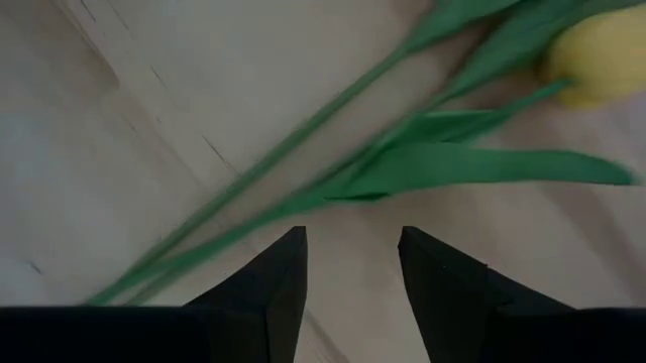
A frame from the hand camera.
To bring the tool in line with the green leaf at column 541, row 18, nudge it right.
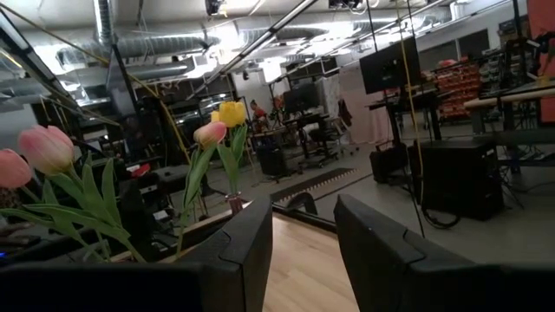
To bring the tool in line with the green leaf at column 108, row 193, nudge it left.
